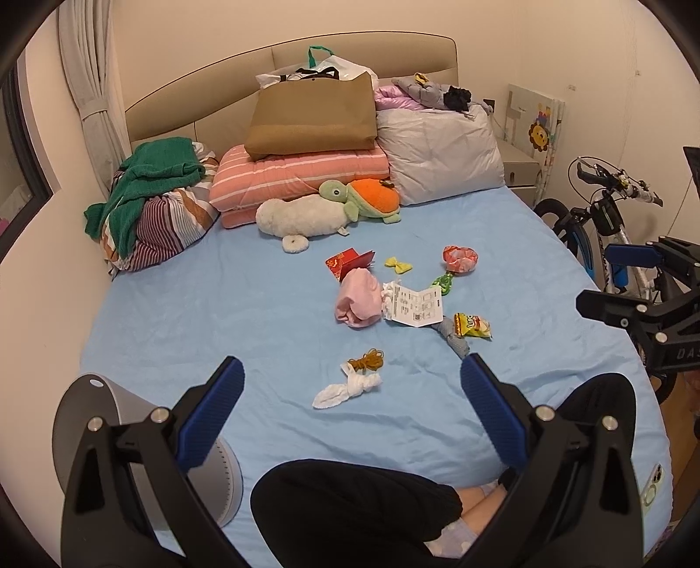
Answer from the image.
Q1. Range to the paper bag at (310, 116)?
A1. Roughly 0.734m.

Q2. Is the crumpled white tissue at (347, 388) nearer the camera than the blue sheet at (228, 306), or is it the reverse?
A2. The crumpled white tissue.

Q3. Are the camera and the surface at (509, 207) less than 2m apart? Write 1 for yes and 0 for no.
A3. 1

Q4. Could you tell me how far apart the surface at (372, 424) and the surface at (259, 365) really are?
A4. Roughly 0.268m.

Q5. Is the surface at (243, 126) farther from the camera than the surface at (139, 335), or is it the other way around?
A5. The surface at (243, 126).

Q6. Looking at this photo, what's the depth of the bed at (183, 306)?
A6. Roughly 0.674m.

